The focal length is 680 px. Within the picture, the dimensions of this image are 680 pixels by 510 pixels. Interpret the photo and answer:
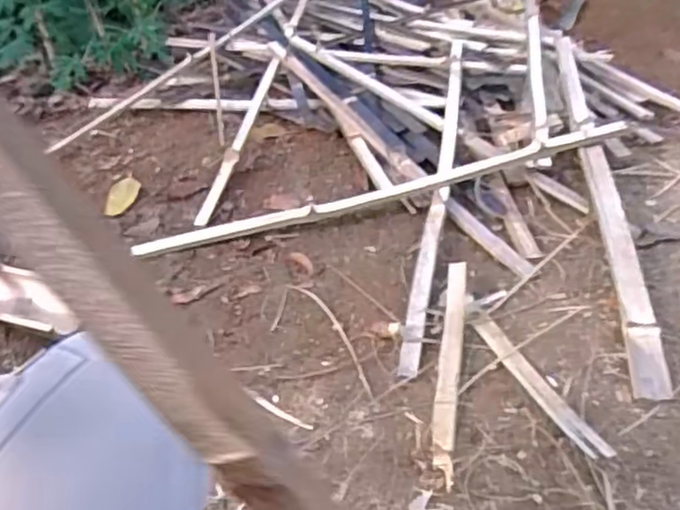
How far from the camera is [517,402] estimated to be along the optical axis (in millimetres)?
890

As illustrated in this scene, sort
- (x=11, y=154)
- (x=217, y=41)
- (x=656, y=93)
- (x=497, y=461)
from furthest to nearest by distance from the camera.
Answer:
1. (x=217, y=41)
2. (x=656, y=93)
3. (x=497, y=461)
4. (x=11, y=154)

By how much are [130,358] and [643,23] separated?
6.260ft

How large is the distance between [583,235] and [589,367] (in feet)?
0.924

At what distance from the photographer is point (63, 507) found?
361 mm

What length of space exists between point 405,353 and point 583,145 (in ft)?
1.727

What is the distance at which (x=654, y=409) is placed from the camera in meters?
0.877

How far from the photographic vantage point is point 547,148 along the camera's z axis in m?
1.198

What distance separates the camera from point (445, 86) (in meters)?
1.482

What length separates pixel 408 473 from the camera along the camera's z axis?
83.4 centimetres

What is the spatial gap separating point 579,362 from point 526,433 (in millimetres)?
147

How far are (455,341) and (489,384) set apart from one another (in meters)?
0.079

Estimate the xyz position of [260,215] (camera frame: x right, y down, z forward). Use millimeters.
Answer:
(-146, -72, 1219)

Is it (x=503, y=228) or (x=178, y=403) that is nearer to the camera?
(x=178, y=403)

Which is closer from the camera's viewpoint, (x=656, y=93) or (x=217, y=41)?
(x=656, y=93)

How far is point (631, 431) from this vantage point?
0.858 m

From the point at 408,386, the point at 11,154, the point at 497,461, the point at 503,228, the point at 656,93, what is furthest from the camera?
the point at 656,93

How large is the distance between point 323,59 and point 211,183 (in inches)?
16.87

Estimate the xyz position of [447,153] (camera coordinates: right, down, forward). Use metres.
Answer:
(0.201, -0.194, 1.301)

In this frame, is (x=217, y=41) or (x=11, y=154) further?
(x=217, y=41)

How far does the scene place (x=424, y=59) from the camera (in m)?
1.515

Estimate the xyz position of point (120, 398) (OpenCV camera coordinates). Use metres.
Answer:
(-0.124, 0.080, 0.377)

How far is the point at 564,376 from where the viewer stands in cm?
92.6
